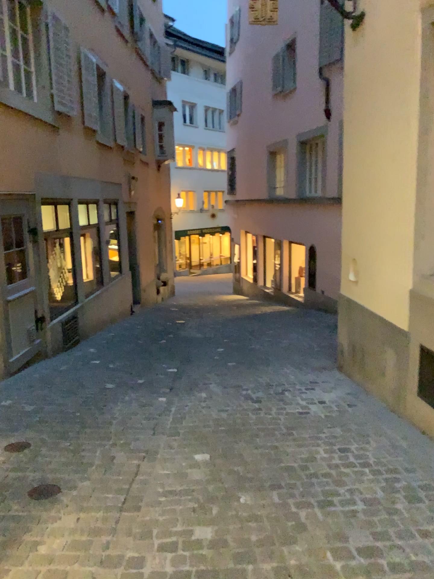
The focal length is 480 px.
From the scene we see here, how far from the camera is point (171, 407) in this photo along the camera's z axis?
13.8 ft

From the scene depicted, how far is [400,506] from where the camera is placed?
8.09 feet

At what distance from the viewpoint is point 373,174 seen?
4188mm

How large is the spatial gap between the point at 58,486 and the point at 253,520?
1.19 m

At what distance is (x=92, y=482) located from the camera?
9.40 ft

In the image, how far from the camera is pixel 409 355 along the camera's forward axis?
140 inches

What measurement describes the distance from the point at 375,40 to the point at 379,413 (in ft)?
10.1

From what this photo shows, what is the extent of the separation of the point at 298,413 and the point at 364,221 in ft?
6.17

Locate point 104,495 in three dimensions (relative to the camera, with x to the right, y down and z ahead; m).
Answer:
(-0.64, 1.20, 2.70)

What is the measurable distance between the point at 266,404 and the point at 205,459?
1.16m

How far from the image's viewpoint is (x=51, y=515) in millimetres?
2486

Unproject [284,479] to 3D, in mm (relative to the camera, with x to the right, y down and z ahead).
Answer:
(404, 1152, 2799)

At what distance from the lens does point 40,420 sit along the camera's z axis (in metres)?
3.88

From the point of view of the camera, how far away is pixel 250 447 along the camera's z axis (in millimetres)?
3281

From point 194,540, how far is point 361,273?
10.1ft

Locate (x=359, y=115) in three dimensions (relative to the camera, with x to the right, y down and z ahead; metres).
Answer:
(1.34, -1.57, 4.45)

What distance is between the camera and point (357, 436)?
339 centimetres
